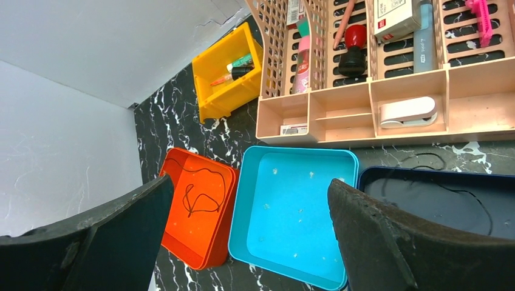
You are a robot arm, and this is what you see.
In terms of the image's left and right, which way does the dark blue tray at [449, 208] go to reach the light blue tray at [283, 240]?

left

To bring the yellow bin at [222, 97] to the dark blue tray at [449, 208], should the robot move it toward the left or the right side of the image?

right

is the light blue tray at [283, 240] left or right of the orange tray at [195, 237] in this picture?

right

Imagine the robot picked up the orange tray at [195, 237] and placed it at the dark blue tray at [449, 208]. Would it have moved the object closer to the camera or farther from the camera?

closer

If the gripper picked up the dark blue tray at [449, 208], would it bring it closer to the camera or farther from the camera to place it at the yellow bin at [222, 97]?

farther

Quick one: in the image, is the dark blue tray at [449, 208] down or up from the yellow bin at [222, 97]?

down

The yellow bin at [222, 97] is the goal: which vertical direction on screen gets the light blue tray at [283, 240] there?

up

